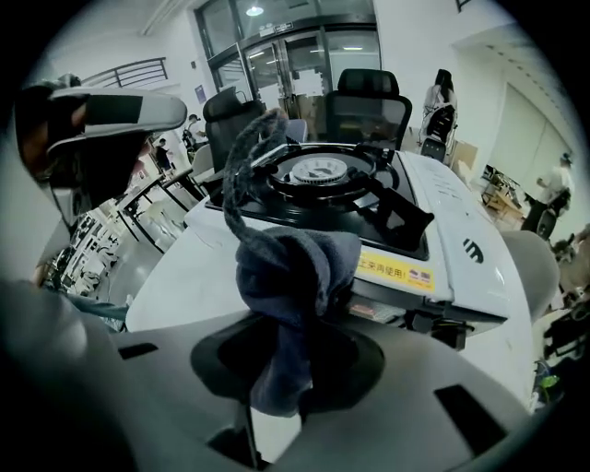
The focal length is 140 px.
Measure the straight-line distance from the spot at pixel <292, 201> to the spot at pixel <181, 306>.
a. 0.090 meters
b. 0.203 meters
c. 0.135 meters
b
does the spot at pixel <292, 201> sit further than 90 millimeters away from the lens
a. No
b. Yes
b
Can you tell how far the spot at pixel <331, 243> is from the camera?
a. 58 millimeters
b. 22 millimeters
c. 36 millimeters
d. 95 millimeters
d
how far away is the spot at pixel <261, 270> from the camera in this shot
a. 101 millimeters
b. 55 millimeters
a
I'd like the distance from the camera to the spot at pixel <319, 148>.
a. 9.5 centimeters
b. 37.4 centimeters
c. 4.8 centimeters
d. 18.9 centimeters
d
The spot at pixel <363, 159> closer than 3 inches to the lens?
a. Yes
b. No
b
